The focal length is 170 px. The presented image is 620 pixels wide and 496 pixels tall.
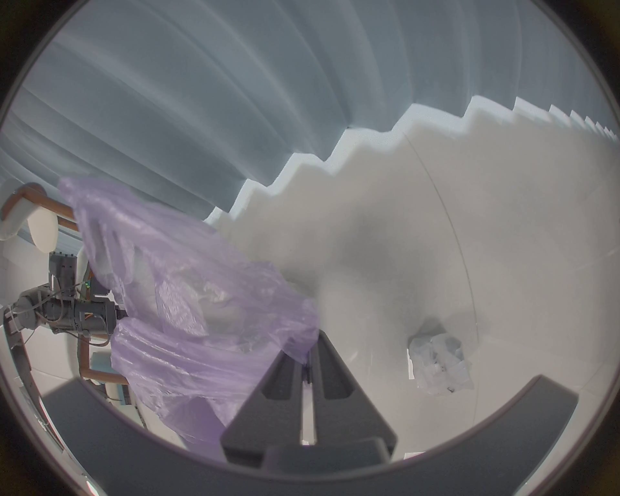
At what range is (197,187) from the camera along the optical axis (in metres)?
0.459

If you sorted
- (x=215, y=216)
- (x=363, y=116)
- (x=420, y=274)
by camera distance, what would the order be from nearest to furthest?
1. (x=420, y=274)
2. (x=363, y=116)
3. (x=215, y=216)

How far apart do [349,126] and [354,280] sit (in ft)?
1.368

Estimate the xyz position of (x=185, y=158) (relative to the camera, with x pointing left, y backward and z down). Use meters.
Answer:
(0.374, -0.395, -0.277)

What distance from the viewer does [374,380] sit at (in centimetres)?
24.3

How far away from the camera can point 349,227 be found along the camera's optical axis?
35.9 centimetres

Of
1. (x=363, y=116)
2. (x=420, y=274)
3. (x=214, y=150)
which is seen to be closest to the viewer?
(x=420, y=274)

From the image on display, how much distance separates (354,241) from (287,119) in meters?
0.322

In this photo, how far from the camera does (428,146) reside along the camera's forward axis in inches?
12.24

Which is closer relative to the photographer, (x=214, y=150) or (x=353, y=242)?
(x=353, y=242)

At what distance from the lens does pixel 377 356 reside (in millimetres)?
257

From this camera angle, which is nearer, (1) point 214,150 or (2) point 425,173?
(2) point 425,173

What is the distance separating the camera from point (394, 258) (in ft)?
0.965

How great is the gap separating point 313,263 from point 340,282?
0.248 ft

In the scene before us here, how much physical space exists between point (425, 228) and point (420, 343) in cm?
20.7

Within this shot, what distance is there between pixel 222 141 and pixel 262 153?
0.394 ft

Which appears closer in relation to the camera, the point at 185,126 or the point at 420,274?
the point at 420,274

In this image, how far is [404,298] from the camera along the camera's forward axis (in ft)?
0.872

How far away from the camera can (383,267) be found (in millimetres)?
300

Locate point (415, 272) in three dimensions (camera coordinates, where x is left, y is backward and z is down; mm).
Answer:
(-192, -268, 40)

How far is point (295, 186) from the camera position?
479 mm

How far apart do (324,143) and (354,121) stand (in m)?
0.112

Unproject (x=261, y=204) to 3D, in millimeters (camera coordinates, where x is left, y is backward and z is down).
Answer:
(158, -536, -153)
